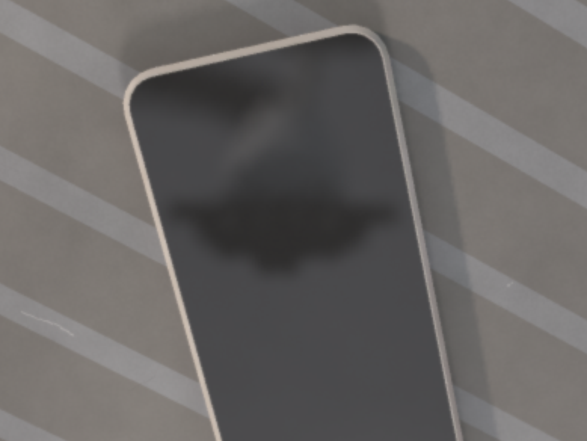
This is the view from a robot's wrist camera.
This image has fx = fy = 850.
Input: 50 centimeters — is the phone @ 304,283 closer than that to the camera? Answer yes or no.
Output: yes
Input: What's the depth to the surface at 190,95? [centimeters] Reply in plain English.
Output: The camera is separated from the surface at 190,95 by 23.4 centimeters.
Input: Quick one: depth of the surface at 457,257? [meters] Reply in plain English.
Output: From the viewpoint of this photo, the surface at 457,257 is 0.250 meters away.
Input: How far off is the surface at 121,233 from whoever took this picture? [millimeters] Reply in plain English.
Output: The estimated depth of the surface at 121,233 from the camera is 252 millimeters.
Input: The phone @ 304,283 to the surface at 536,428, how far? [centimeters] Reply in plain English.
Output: The 3D distance between the phone @ 304,283 and the surface at 536,428 comes to 8.9 centimeters.
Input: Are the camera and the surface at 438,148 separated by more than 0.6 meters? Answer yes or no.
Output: no
